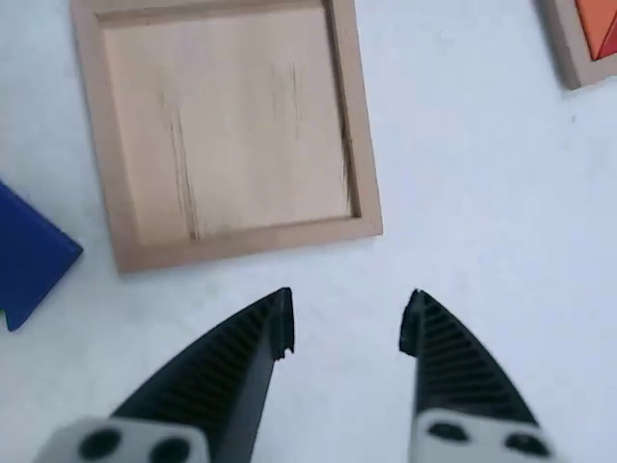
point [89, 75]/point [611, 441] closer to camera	point [89, 75]
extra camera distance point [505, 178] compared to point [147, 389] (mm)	129
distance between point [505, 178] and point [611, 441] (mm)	165
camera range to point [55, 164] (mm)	192
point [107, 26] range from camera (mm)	187
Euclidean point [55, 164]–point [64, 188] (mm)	11
